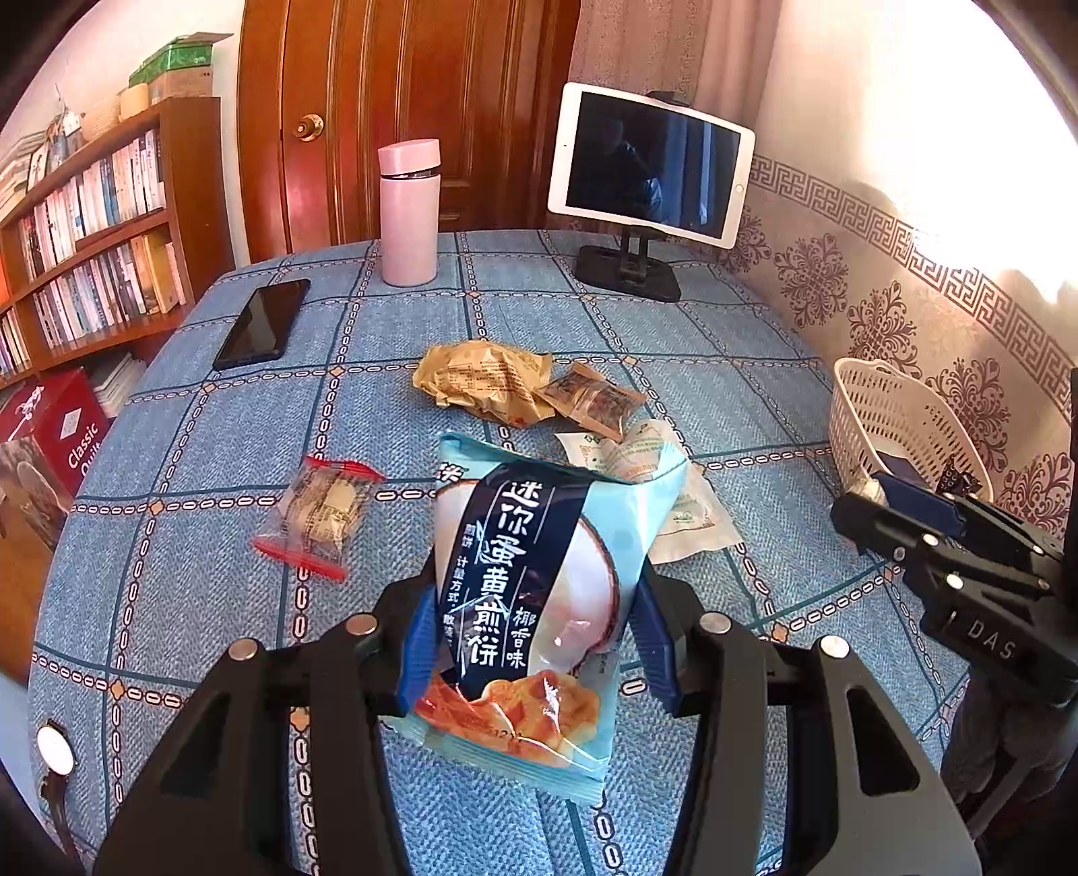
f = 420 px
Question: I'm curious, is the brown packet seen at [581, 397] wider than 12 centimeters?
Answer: No

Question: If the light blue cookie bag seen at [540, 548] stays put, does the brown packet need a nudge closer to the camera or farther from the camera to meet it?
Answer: Closer

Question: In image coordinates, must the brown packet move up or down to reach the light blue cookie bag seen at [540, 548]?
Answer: Down

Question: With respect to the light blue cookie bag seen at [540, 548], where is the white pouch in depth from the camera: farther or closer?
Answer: Farther

